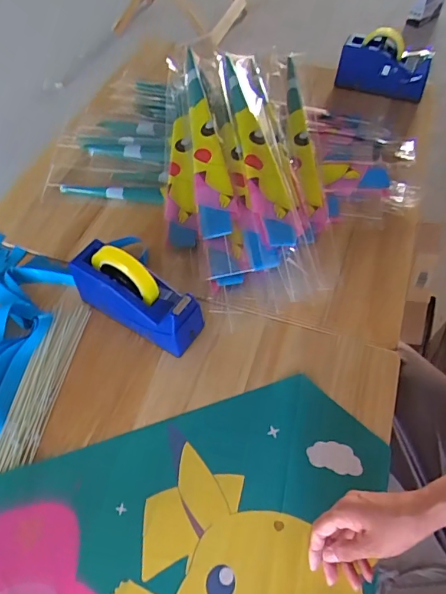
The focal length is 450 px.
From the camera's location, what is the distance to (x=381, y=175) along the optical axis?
92.2 cm

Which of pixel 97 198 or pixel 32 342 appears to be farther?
pixel 97 198

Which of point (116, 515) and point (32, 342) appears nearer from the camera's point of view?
point (116, 515)

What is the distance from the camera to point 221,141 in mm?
903

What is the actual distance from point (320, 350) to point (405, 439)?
0.567 feet

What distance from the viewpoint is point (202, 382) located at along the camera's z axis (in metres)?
0.69

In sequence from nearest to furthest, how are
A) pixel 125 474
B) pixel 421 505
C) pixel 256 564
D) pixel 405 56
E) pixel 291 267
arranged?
pixel 421 505 → pixel 256 564 → pixel 125 474 → pixel 291 267 → pixel 405 56

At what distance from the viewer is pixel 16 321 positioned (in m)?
0.72

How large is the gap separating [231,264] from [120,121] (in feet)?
1.66

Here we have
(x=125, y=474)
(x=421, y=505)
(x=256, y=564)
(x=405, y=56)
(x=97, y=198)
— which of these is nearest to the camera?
(x=421, y=505)

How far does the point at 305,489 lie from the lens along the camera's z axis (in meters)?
0.58

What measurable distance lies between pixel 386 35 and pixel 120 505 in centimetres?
111.8

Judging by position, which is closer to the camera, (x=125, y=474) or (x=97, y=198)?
(x=125, y=474)

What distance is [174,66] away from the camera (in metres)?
1.08

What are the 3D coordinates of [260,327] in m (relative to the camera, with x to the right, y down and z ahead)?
(0.061, 0.050, 0.739)

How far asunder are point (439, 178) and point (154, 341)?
136.4 cm

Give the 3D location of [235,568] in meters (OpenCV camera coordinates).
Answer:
(0.014, 0.320, 0.529)

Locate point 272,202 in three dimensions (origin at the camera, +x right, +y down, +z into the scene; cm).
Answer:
(8.5, -16.4, 78.4)

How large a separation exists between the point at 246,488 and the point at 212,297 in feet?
1.01

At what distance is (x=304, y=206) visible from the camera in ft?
2.73

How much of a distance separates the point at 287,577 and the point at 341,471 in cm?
14.5

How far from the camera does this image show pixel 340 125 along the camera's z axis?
1030mm

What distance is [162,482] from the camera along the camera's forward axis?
0.59 m
